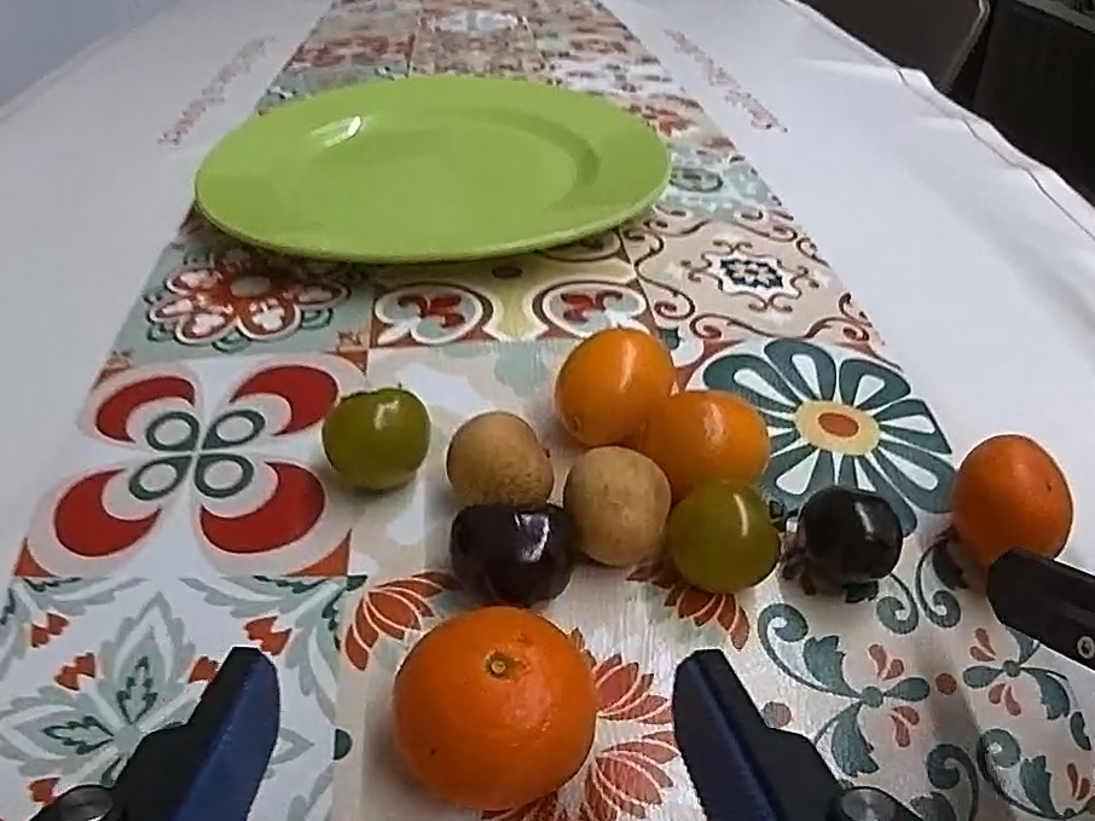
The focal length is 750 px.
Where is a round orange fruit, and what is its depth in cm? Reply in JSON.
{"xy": [493, 710], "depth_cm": 12.5}
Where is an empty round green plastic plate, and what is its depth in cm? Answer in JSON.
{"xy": [432, 169], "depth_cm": 33.3}
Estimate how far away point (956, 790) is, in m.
0.135
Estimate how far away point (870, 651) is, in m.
0.162
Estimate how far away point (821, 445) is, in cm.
21.1
